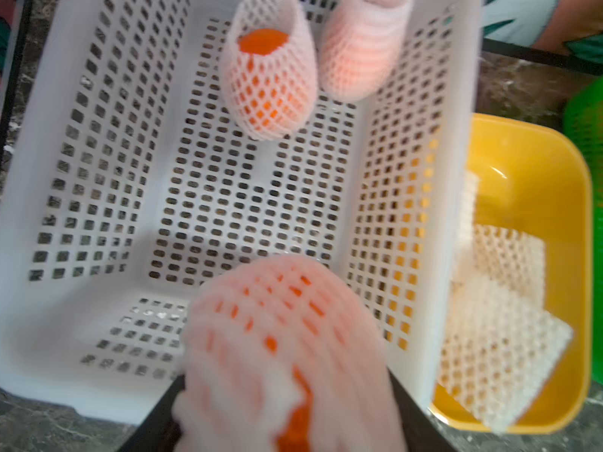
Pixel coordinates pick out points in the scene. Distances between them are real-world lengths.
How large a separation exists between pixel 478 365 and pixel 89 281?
0.305m

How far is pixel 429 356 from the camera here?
0.166m

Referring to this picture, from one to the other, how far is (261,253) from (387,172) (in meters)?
0.138

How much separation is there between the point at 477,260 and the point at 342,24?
23.1cm

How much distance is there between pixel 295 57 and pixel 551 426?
0.342 meters

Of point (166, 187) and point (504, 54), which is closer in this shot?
point (166, 187)

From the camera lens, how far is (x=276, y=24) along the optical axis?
0.186 meters

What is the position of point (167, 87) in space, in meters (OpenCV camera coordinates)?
(-0.127, -0.122, 0.227)

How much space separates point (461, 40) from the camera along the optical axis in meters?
0.187

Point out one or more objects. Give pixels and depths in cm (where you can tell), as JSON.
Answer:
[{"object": "foam net", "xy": [340, 324]}, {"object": "white basket", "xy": [46, 313], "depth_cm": 14.2}]

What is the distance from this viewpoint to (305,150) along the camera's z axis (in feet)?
0.862

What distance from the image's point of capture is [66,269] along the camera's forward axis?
15.8 centimetres

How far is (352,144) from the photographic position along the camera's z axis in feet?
0.890

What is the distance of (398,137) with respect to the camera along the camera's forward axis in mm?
222

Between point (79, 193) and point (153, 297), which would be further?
point (153, 297)

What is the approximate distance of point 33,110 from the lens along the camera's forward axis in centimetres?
12.8

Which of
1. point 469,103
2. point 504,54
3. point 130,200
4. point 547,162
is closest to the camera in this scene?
point 469,103

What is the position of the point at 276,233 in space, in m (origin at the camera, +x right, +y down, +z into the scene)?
(-0.026, 0.007, 0.253)
